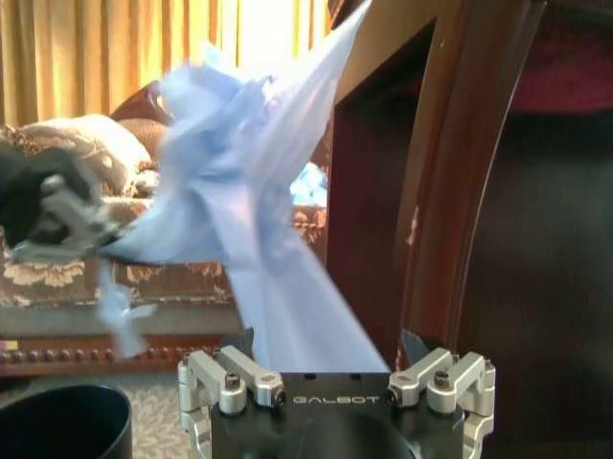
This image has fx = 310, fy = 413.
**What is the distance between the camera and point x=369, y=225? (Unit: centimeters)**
66.4

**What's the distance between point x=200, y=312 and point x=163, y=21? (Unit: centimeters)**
196.5

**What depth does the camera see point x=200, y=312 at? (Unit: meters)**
0.977

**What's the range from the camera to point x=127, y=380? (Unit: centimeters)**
100.8

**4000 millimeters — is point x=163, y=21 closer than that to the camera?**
yes

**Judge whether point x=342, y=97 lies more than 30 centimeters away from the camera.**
yes

